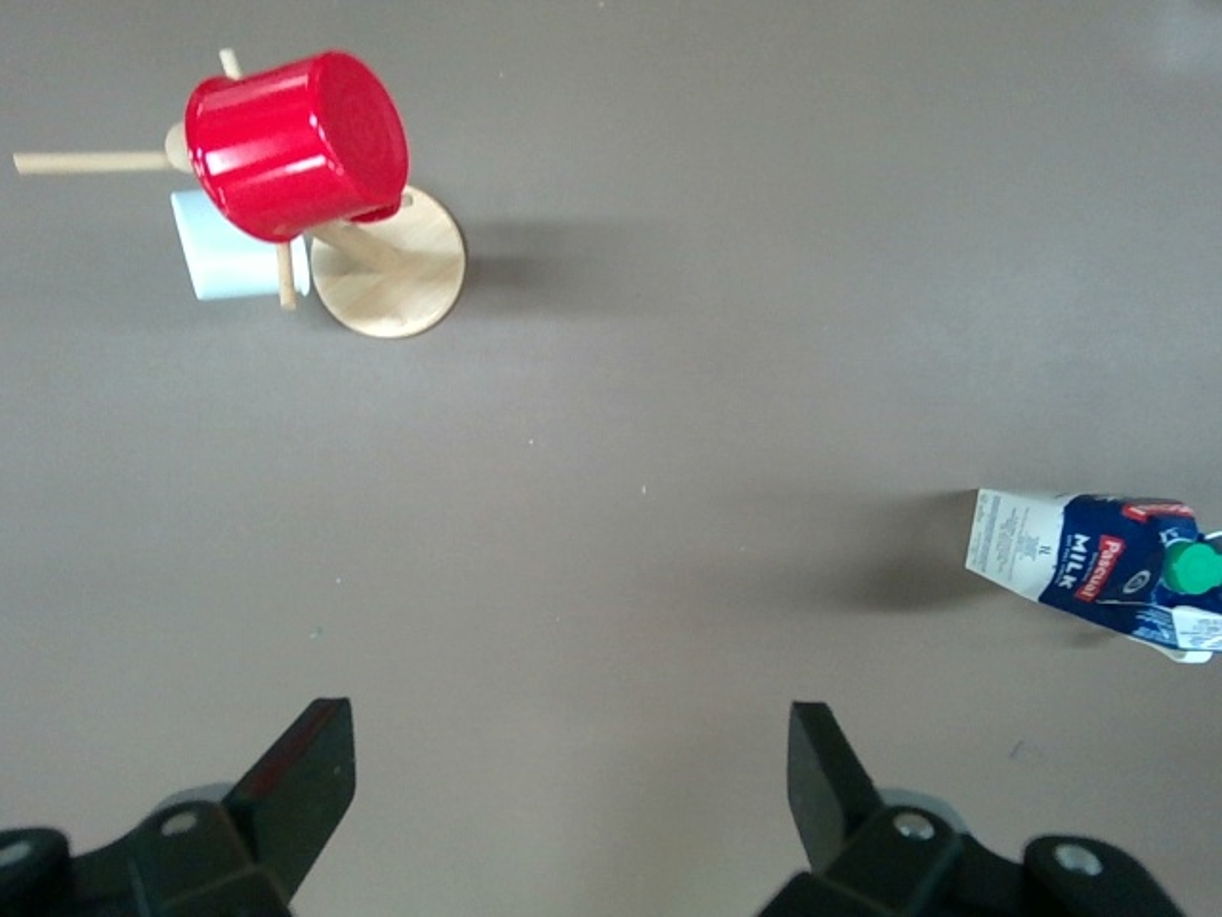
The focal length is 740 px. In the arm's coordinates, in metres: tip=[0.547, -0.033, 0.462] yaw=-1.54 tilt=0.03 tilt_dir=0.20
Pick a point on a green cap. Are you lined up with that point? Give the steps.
Green cap: pixel (1194, 564)
Where the gripper would land: (609, 509)
Offset right in the image ≈ 0.349 m
Offset up in the image ≈ -0.019 m
Image right, in the arm's axes = (cos(yaw), sin(yaw)) = (cos(-1.54), sin(-1.54)) = (0.031, -1.000)
Image up, in the arm's axes = (-sin(yaw), cos(yaw)) = (1.000, 0.031)
Move = offset right × image right + offset up × image up = 0.349 × (0.031, -1.000) + (-0.019) × (1.000, 0.031) = (-0.008, -0.350) m
New position = tip + move = (0.547, -0.033) + (-0.008, -0.350) = (0.539, -0.383) m
Distance to move = √((-0.008)² + (-0.350)²) = 0.350 m
Lined up (within 0.02 m)? 0.350 ≥ 0.02, so no
